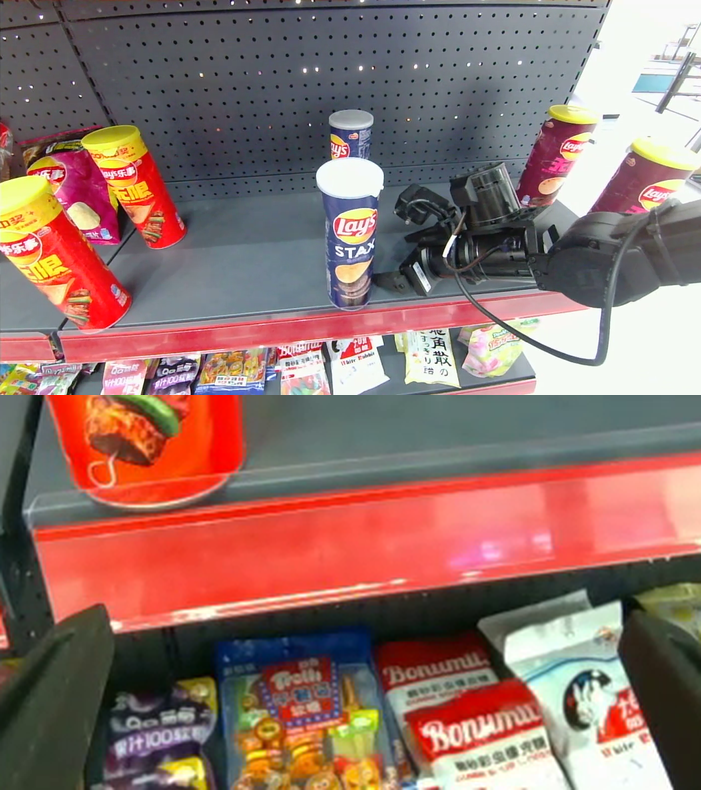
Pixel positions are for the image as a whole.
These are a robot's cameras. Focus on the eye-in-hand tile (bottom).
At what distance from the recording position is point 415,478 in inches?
9.43

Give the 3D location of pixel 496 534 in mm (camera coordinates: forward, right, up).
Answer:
(249, 54, 21)

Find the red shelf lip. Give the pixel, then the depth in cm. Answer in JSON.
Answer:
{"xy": [484, 509], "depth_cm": 24.4}

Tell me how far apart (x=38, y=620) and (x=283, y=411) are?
0.413 ft

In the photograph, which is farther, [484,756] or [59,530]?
[484,756]

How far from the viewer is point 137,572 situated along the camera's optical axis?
0.744 ft

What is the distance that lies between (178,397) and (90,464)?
40 millimetres

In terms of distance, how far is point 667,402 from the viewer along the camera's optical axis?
279 mm

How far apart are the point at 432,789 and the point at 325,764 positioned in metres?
0.102

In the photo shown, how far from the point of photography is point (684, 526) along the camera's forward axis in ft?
0.868

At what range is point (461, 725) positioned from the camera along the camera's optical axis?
611mm

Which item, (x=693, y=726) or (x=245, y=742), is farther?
(x=245, y=742)

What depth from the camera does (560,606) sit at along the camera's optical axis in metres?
0.726

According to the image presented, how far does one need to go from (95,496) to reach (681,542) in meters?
0.224

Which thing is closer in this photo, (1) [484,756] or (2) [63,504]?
(2) [63,504]

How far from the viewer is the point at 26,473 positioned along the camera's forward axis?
0.259m

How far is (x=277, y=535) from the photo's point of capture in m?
0.232

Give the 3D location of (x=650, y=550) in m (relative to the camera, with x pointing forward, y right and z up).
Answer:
(0.265, 0.119, 0.016)
